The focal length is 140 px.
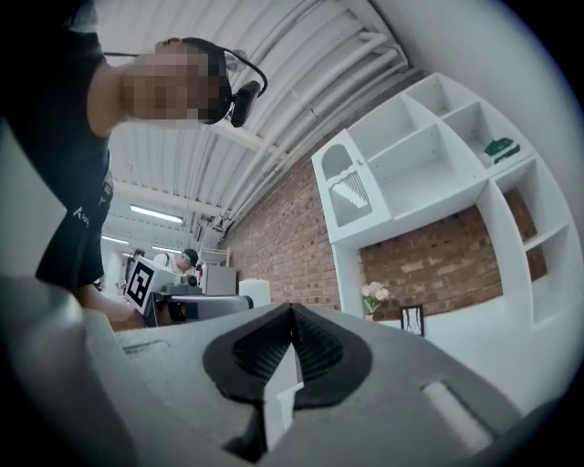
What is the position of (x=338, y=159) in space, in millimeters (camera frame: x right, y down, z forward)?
(260, -446, 727)

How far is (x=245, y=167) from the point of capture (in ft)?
6.795

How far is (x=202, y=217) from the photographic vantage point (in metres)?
3.249

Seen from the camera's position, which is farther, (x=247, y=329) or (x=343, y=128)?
(x=343, y=128)

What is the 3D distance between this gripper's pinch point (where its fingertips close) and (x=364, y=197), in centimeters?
60.6

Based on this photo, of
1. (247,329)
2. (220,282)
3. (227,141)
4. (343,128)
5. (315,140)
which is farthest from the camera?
(220,282)

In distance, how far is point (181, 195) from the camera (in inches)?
94.11

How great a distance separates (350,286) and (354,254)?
219 mm

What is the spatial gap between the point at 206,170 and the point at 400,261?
109.83 inches

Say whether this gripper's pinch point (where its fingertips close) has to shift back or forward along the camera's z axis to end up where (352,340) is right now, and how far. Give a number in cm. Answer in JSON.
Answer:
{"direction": "back", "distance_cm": 5.4}

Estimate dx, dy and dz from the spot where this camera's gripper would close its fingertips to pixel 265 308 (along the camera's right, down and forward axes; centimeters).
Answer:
(-1.6, 0.7, -0.6)

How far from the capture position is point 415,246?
59.7 cm

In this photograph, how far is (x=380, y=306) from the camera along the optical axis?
659 mm

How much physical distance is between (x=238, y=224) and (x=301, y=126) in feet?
7.837

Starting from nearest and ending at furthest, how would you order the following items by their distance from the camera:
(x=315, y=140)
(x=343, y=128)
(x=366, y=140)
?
(x=366, y=140) → (x=343, y=128) → (x=315, y=140)

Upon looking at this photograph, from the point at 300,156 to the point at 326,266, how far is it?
54.18 inches

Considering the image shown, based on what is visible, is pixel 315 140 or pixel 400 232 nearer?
pixel 400 232

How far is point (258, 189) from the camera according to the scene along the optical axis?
201.4 centimetres

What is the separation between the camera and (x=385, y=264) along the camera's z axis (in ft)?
2.337

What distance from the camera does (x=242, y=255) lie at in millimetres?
2422

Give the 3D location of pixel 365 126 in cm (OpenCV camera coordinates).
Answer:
(44.8, -68.1, 66.5)

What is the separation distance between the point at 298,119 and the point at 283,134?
24.3cm

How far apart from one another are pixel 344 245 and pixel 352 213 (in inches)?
7.76

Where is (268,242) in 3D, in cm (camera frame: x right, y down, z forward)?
(-33.9, 10.3, 179.0)

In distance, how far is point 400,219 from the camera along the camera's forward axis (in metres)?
0.462

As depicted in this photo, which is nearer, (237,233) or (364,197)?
(364,197)

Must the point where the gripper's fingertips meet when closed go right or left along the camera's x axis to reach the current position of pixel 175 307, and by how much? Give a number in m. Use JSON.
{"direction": "left", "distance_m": 0.126}
